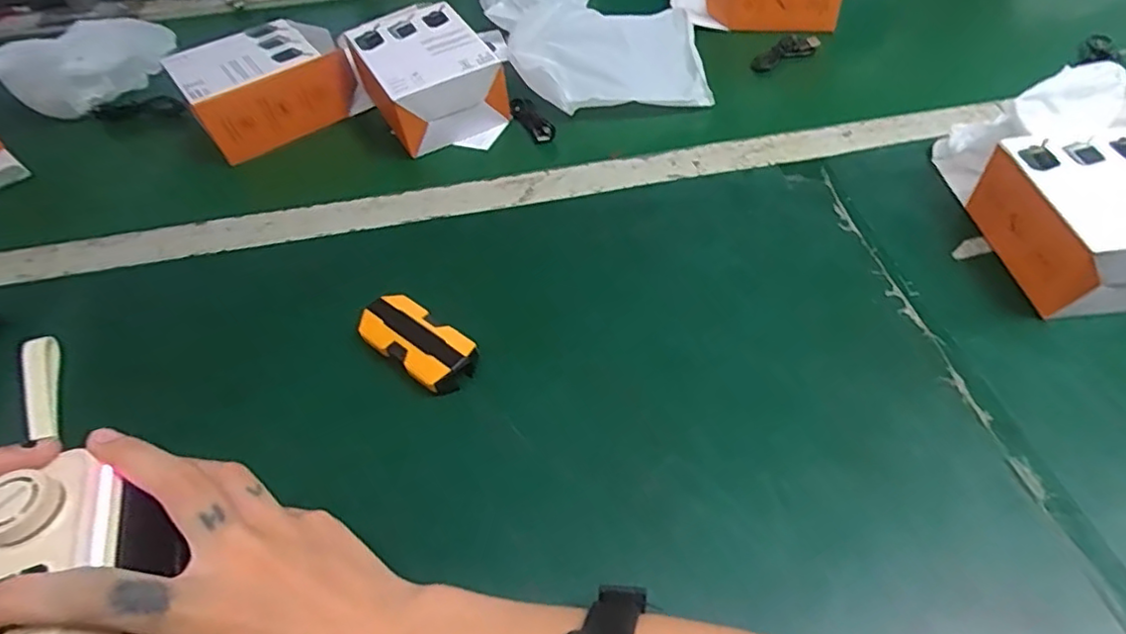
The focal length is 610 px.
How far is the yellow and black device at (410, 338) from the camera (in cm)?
38.2
